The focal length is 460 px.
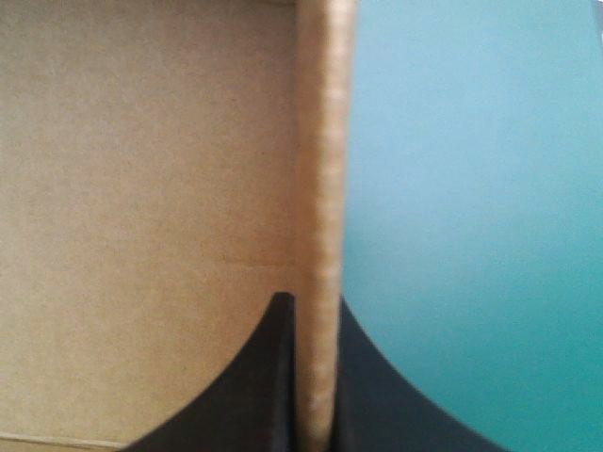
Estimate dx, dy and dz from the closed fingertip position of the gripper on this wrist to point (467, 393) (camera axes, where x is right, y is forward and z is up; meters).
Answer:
(0.082, 0.113, -0.063)

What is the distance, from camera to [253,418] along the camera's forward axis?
0.067 meters

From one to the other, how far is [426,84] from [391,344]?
131mm

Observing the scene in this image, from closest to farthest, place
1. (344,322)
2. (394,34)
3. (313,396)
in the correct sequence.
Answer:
1. (313,396)
2. (344,322)
3. (394,34)

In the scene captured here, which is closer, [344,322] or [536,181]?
[344,322]

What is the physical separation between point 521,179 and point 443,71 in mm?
67

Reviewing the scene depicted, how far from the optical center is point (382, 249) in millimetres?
234

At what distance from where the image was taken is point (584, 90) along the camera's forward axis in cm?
23.6

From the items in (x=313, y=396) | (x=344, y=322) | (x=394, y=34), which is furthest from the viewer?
(x=394, y=34)

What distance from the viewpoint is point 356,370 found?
0.082 meters

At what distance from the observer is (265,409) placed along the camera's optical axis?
0.070 m

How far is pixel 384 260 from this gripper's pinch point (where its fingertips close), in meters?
0.119

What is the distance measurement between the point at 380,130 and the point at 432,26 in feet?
0.187

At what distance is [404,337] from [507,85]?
137mm

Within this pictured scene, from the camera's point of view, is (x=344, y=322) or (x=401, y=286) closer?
(x=344, y=322)

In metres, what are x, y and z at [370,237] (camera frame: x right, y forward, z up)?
(0.035, 0.234, -0.017)

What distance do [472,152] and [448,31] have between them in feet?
0.200

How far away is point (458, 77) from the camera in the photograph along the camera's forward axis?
0.766 ft

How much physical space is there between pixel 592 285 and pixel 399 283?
0.098 meters

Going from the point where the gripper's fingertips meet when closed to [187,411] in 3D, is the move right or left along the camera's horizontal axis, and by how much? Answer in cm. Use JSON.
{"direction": "left", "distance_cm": 1.8}

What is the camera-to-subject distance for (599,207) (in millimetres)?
236

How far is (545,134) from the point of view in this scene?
236mm

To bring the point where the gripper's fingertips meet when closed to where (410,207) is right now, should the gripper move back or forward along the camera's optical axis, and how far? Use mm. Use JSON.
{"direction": "forward", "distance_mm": 112}

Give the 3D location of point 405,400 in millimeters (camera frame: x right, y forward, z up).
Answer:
(16, 73, -31)

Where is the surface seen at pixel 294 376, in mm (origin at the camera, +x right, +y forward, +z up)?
(-1, 82, -30)

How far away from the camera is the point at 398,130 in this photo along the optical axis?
0.765ft
